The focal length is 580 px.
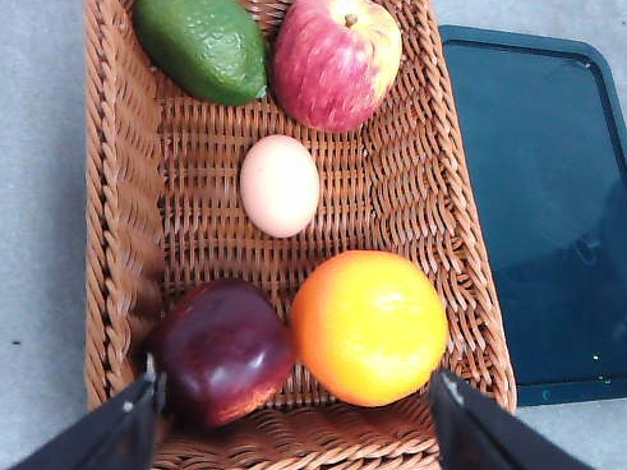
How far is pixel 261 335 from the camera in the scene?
0.825 ft

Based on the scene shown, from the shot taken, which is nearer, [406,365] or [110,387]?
[110,387]

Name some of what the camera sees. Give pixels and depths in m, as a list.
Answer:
- basket [121,327]: 0.245 m

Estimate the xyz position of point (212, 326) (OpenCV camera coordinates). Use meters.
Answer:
(-0.043, 0.039, 0.246)

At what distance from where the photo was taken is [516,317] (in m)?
0.37

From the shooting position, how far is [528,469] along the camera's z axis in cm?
8.5

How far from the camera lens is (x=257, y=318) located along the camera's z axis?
253mm

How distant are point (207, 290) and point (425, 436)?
0.400 feet

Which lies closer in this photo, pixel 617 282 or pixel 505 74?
pixel 617 282

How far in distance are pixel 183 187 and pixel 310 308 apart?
0.11 meters

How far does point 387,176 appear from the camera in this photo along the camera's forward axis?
1.163 ft

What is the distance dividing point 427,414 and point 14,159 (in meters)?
0.26

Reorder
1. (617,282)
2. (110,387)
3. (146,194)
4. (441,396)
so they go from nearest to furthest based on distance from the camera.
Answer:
(441,396) < (110,387) < (146,194) < (617,282)

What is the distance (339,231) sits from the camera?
1.144 ft

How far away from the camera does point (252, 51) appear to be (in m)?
0.32

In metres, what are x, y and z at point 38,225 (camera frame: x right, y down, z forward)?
(-0.146, -0.005, 0.308)

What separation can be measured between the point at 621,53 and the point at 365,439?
40.8 centimetres

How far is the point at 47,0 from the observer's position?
1.158ft
